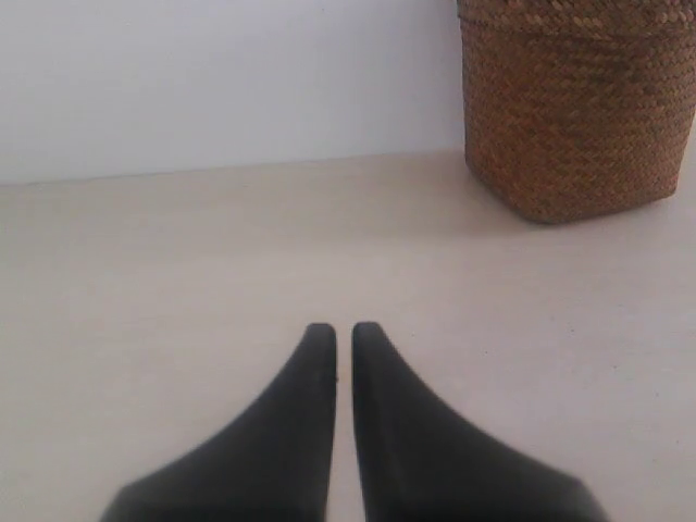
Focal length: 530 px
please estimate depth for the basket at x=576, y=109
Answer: 442 millimeters
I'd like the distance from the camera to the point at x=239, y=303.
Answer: 439 millimeters
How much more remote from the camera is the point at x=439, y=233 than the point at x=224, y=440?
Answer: 439 millimeters
